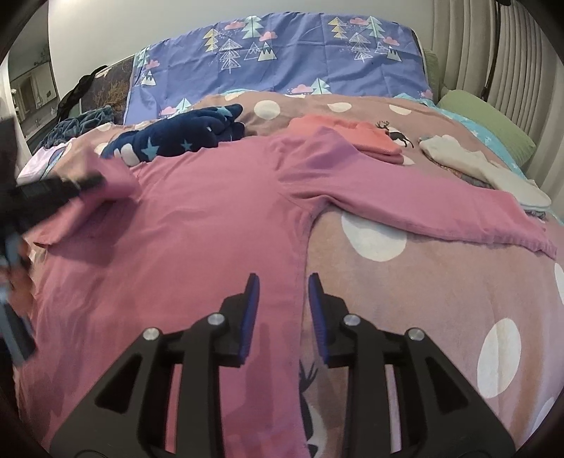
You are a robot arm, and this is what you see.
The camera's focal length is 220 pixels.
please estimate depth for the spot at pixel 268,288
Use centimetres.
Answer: 15.6 cm
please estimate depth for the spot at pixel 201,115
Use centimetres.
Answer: 35.7 cm
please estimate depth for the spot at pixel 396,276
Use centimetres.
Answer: 15.3 cm
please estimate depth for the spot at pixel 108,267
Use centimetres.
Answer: 17.7 cm
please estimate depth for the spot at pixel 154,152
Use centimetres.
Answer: 37.2 cm
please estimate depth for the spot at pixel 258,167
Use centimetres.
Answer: 27.0 cm
